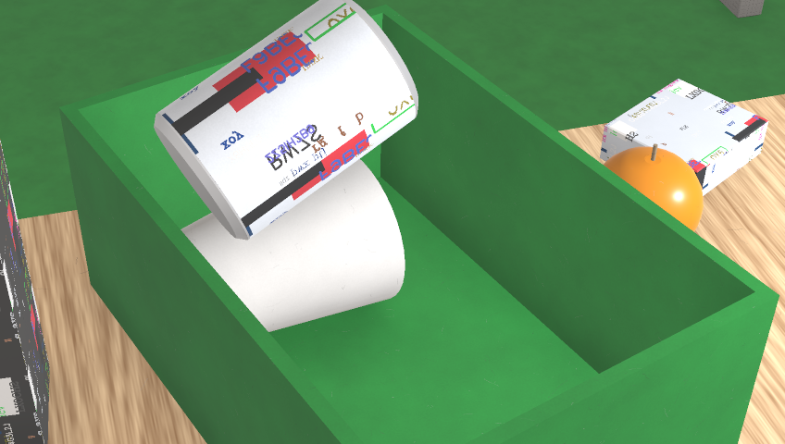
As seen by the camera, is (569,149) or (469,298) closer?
(569,149)

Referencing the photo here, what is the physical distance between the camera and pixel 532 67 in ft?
8.060

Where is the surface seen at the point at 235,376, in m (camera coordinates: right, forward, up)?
(-0.068, 0.542, -0.067)

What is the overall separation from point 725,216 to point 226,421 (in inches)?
13.88

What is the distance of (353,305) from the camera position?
0.660 meters

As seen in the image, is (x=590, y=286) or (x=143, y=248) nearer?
(x=143, y=248)

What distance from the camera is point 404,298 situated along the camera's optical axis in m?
0.700

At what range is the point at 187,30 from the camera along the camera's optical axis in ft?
8.362

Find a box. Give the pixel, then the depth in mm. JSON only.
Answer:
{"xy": [690, 131], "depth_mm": 791}

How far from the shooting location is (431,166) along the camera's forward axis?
2.393 feet

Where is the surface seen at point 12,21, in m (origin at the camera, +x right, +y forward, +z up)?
(-0.779, 2.563, 0.411)

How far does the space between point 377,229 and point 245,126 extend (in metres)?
0.104

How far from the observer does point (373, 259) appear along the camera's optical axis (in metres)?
0.641

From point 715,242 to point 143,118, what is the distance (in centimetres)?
34.3

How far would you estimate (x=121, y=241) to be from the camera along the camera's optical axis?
2.041 feet

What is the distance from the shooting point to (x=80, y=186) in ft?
2.142

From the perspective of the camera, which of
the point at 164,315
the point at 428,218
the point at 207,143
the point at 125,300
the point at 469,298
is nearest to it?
the point at 207,143

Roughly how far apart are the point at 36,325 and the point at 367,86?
0.675ft
